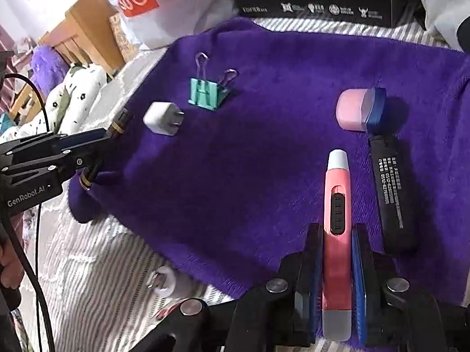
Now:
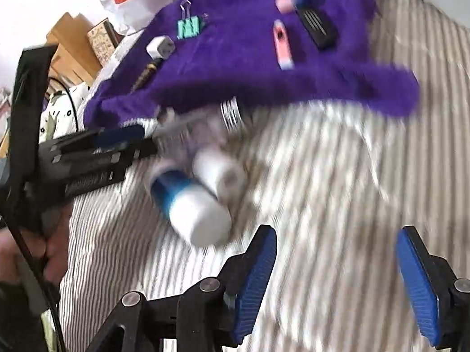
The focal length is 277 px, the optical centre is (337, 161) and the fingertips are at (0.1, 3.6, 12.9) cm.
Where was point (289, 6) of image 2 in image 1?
[356, 123]
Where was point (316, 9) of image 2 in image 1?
[396, 143]
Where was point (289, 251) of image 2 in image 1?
out of view
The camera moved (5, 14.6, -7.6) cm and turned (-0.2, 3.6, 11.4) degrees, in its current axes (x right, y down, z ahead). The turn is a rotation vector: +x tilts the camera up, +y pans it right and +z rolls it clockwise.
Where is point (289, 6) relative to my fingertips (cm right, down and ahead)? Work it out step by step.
Same point in image 1: (356, 123)
Lens distortion: too large to triangulate
Depth by eye ≈ 27.3 cm
Right of the camera ≈ -5.4 cm
Down from the camera ≈ -17.5 cm
Offset = (right, down, depth) - fingertips = (-5.4, -17.5, 27.3) - (0.1, 3.6, 12.9) = (-5.5, -21.1, 14.4) cm
Is that point where the fingertips would close? no
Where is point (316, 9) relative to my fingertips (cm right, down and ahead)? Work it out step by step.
Same point in image 1: (396, 143)
Lens distortion: too large to triangulate
Depth by eye ≈ 26.1 cm
Right of the camera ≈ -2.2 cm
Down from the camera ≈ -16.1 cm
Offset = (right, down, depth) - fingertips = (-2.2, -16.1, 26.1) - (0.1, 3.6, 12.9) = (-2.3, -19.7, 13.2) cm
Is that point where the fingertips would close? no
